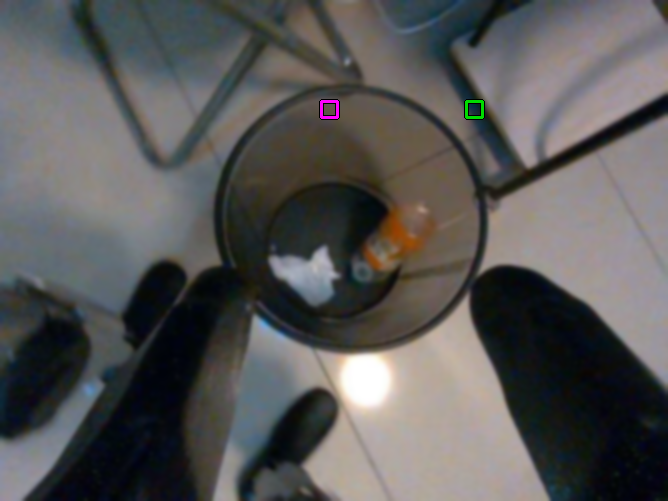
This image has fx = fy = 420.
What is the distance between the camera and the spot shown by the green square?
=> Maybe 651 millimeters.
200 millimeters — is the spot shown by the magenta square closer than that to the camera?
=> no
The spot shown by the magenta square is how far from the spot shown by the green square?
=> They're about 335 millimeters apart.
